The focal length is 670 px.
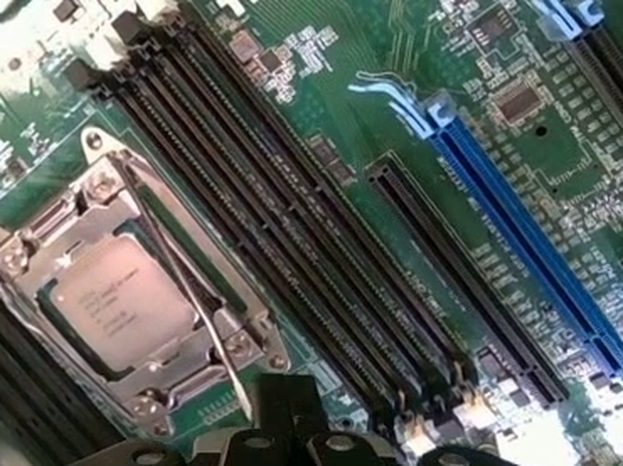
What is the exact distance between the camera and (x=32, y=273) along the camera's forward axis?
21.9 centimetres

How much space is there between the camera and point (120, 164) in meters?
0.202

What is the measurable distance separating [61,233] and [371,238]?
0.333 ft

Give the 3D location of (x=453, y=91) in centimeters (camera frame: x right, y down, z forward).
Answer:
(3.9, -3.9, 18.7)

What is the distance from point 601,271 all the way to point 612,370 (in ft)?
0.093

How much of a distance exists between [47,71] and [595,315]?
177 mm

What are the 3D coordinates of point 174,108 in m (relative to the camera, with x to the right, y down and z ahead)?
(-0.041, -0.037, 0.193)

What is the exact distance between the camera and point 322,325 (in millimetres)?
216

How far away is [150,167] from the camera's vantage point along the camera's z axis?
206mm

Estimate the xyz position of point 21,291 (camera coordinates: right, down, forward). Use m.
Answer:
(-0.104, 0.021, 0.227)

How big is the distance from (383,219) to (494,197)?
0.033 metres

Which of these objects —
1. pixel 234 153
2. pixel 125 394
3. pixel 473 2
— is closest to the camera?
pixel 473 2

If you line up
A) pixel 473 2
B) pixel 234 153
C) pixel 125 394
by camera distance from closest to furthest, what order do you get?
pixel 473 2, pixel 234 153, pixel 125 394

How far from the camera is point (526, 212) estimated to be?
0.188 m

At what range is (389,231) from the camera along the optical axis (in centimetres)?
20.4

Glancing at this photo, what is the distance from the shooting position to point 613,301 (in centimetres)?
20.4

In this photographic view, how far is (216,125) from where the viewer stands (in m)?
0.193

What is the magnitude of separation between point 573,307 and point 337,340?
70mm

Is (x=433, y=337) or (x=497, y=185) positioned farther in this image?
(x=433, y=337)

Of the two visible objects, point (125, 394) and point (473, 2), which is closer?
point (473, 2)

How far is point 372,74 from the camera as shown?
0.188 meters

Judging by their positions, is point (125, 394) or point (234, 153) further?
point (125, 394)

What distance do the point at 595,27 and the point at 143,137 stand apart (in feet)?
0.414
